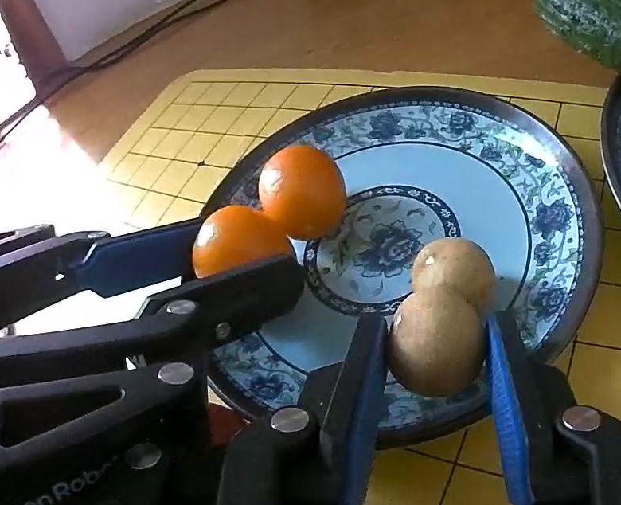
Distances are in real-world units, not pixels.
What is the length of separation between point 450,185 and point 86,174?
0.239m

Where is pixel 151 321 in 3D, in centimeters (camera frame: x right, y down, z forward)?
(-3.7, 1.6, 10.9)

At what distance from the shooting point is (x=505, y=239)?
152 millimetres

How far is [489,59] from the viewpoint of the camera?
22.6 cm

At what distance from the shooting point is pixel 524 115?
0.166 meters

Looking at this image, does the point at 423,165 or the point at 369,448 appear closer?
the point at 369,448

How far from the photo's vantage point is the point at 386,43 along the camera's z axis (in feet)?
0.882

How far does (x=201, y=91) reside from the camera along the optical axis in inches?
11.83

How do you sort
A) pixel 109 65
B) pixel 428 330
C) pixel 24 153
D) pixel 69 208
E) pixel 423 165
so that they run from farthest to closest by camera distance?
pixel 109 65
pixel 24 153
pixel 69 208
pixel 423 165
pixel 428 330

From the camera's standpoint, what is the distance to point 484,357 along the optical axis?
111 millimetres

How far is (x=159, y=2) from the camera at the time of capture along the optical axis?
1.521ft

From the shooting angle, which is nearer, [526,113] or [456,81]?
[526,113]

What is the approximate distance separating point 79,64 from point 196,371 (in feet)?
1.629

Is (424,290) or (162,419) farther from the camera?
(424,290)

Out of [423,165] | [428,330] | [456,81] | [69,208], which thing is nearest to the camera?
[428,330]

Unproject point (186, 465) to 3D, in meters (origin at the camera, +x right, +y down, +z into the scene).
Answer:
(-0.024, 0.038, 0.081)

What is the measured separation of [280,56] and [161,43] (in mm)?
168

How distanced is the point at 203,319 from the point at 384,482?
66mm

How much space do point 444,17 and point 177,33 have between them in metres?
0.252

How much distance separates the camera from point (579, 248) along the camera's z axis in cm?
13.1

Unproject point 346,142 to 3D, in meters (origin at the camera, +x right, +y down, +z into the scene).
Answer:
(0.015, -0.047, 0.207)

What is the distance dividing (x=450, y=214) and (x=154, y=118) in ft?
0.710

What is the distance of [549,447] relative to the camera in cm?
6.8
